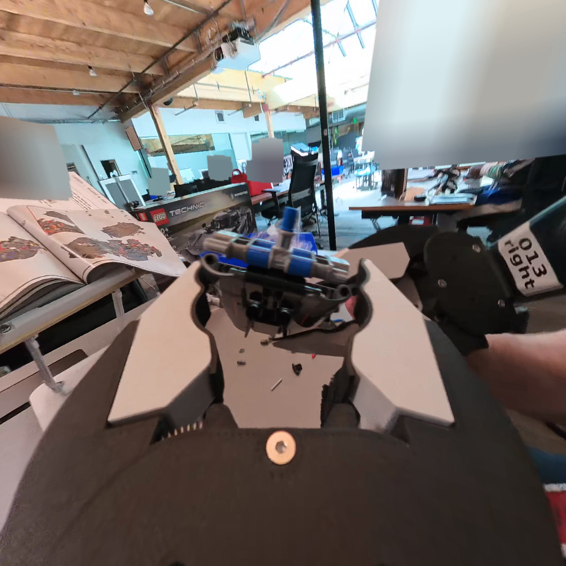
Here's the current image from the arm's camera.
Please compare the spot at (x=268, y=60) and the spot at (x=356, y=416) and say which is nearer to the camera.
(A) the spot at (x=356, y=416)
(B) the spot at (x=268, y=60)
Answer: (A)
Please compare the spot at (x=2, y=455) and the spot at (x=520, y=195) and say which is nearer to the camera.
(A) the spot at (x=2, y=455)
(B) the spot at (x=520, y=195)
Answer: (A)
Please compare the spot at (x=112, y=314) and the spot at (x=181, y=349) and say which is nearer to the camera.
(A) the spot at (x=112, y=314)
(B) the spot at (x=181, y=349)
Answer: (B)
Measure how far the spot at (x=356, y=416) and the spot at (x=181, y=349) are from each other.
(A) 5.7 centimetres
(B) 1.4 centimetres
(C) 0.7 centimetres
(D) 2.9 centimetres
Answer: (A)
